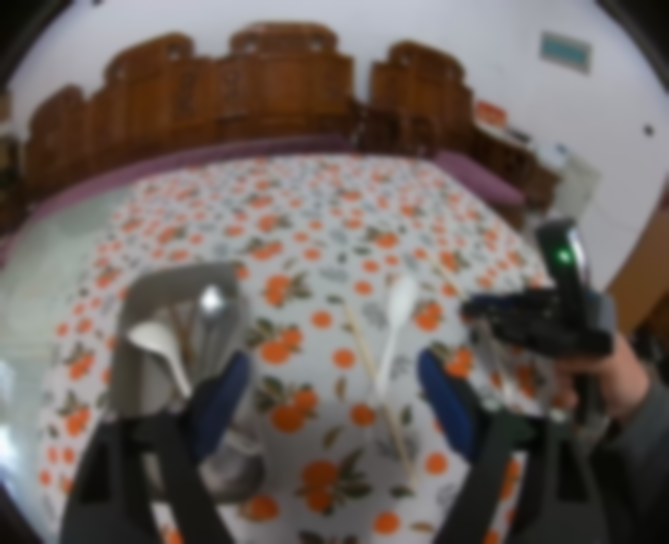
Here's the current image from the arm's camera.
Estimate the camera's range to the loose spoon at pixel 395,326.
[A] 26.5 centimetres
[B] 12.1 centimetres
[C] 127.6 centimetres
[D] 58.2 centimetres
A

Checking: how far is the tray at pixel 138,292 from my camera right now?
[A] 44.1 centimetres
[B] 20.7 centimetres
B

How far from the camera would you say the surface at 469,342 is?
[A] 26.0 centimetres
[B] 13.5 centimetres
A

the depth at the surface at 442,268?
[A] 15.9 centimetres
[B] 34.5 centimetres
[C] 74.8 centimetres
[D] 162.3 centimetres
B

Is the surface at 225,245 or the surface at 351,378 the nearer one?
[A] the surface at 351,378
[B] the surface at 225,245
A

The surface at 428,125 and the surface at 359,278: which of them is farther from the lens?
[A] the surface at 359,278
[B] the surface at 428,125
B

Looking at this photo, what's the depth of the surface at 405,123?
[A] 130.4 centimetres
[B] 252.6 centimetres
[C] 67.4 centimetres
C

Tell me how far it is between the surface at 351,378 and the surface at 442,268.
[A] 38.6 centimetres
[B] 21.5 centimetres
B

